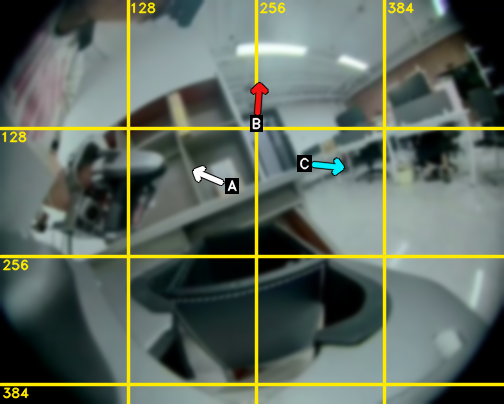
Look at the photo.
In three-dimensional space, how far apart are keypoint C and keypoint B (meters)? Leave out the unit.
3.17
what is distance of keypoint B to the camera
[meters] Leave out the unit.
2.08
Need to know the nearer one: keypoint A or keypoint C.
keypoint A
